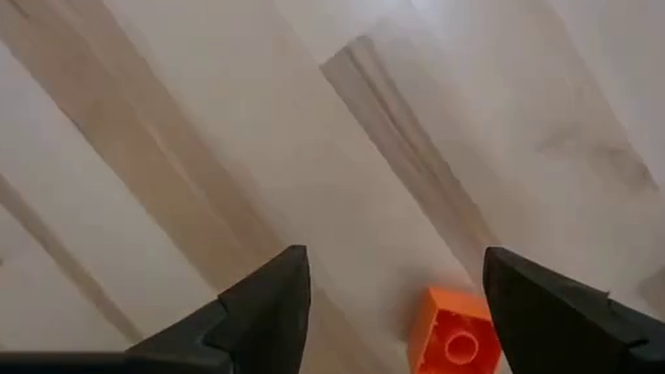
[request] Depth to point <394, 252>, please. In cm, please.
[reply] 17.6 cm
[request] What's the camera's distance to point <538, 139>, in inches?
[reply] 6.6 in
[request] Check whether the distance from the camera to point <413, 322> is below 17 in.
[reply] Yes
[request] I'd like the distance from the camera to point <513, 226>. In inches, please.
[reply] 6.8 in
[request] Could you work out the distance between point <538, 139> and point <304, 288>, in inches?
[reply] 4.7 in
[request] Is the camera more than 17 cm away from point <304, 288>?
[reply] No
